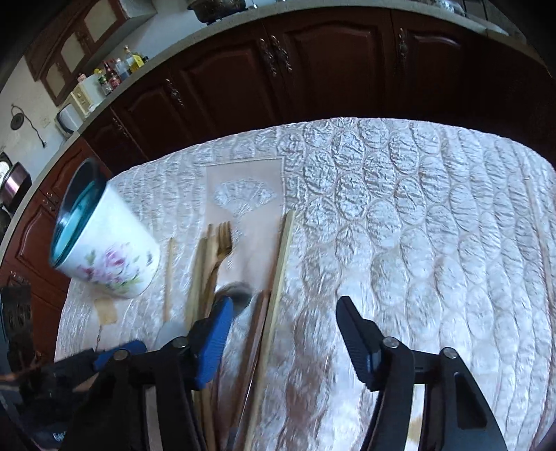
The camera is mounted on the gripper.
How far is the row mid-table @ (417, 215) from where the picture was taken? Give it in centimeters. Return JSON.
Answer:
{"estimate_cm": 14.5}
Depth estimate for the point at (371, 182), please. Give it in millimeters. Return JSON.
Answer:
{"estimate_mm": 161}
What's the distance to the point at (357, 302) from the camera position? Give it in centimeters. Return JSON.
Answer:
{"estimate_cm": 13.8}
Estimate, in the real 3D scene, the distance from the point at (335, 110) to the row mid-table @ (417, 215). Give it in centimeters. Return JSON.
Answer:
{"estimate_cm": 66.6}
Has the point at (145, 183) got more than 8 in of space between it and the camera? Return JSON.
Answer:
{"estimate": true}
